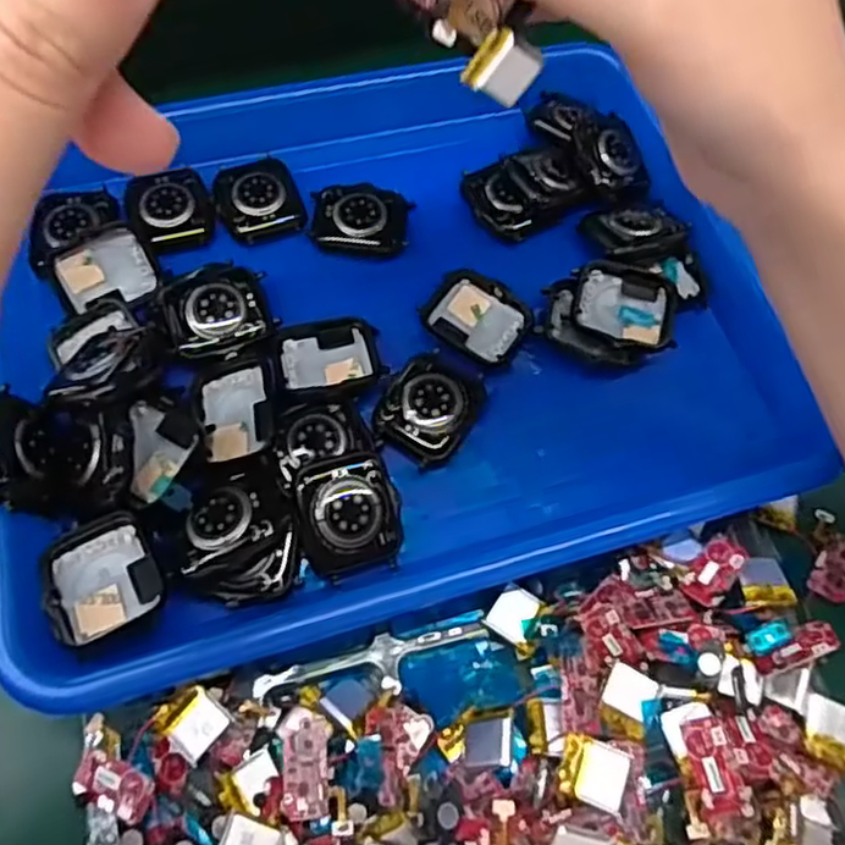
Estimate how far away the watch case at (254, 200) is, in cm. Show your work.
Opposite edges: (217, 215), (299, 193)
Real span ≈ 3.9 cm
Span in the image = √((299 − 217)² + (215 − 193)²) = 85 px
Focal length ≈ 820 px
Depth = focal length × real span / span in the image = 820 × 3.9 / 85 = 37.6 cm
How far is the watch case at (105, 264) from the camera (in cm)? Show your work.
Opposite edges: (60, 294), (148, 252)
Real span ≈ 4.2 cm
Span in the image = √((148 − 60)² + (294 − 252)²) = 98 px
Depth = focal length × real span / span in the image = 820 × 4.2 / 98 = 35.1 cm
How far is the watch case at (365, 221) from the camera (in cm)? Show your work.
Opposite edges: (309, 222), (409, 222)
Real span ≈ 4.6 cm
Span in the image = 409 − 309 = 100 px
Depth = focal length × real span / span in the image = 820 × 4.6 / 100 = 37.7 cm
